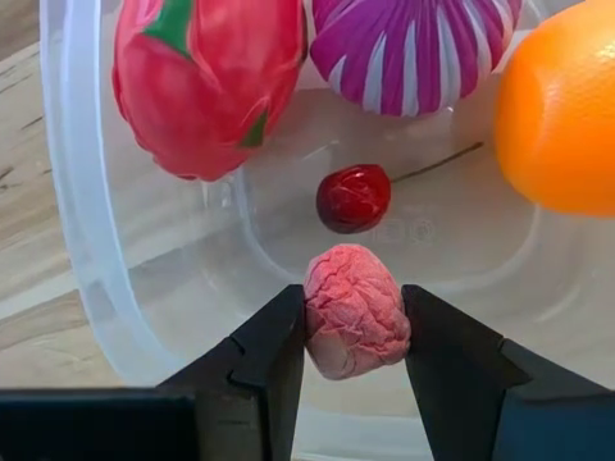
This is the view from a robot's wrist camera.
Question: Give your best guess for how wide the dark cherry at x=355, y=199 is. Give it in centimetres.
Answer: 2.1 centimetres

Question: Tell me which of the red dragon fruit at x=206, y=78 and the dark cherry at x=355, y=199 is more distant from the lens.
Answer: the dark cherry

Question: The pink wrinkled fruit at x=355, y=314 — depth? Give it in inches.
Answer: 3.6 inches

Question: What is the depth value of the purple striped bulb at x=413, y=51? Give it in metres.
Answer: 0.090 metres

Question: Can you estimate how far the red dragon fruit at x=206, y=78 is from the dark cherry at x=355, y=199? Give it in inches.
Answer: 2.0 inches

